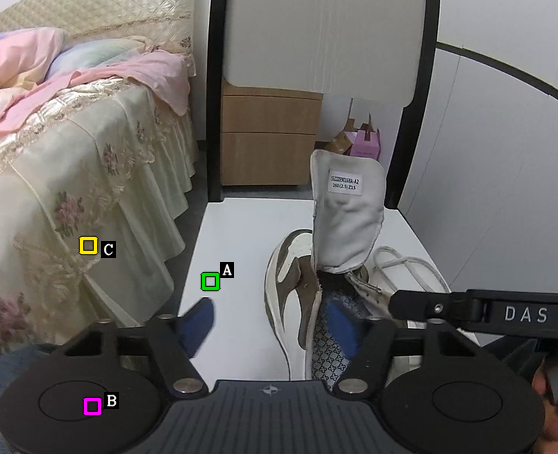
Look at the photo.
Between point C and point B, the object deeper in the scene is point C.
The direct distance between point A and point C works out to 16.4 cm.
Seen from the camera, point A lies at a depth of 32.1 cm.
